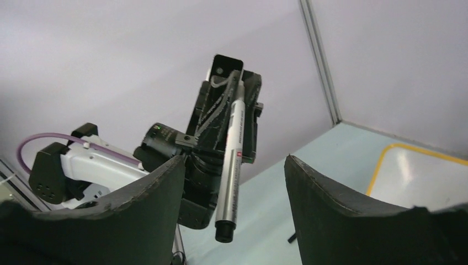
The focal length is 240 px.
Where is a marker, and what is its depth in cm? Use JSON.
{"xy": [226, 212], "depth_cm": 11.8}
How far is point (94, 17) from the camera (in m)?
0.621
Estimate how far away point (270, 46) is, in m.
0.811
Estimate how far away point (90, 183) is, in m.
0.404
